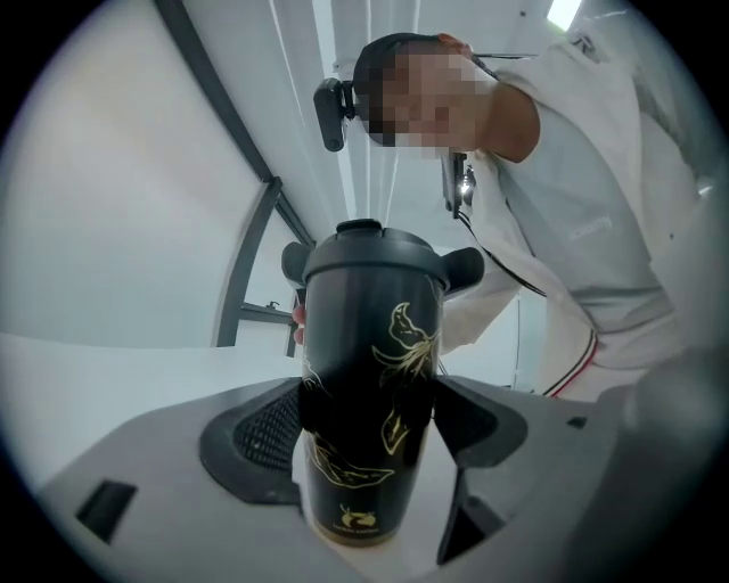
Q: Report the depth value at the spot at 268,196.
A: 1063mm.
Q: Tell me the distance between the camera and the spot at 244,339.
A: About 1060mm.
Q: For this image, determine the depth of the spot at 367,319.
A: Its depth is about 89mm.
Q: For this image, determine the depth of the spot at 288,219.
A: The spot at 288,219 sits about 1439mm away.
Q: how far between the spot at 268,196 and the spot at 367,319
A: Roughly 1408mm.
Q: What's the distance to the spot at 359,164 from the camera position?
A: Somewhere near 1017mm.
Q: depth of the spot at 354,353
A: Estimated at 88mm.
